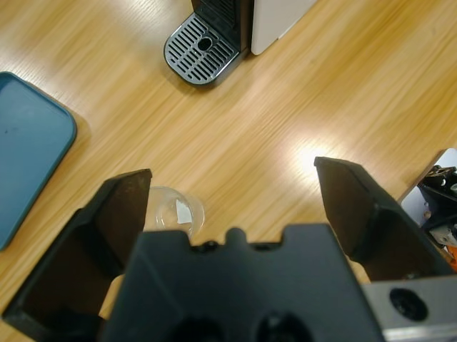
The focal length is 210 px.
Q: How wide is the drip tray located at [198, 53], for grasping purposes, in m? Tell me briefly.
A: In reality, the drip tray located at [198, 53] is 0.08 m wide.
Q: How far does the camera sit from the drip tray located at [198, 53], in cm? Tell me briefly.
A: From the viewpoint of this photo, the drip tray located at [198, 53] is 27 cm away.
